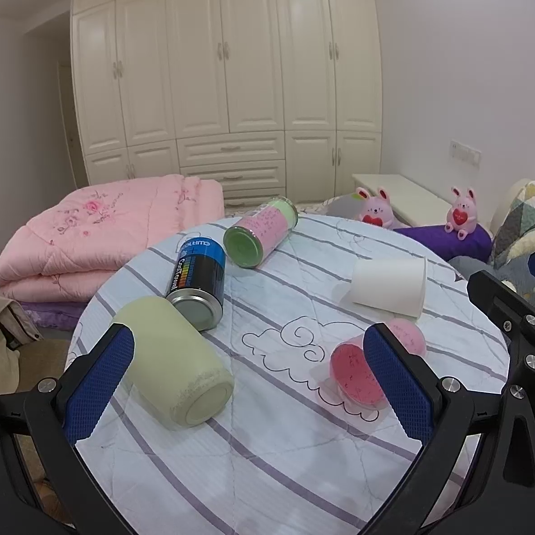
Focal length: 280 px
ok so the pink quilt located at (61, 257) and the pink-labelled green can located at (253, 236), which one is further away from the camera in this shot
pink quilt
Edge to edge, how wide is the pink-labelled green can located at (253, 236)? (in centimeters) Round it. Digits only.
6
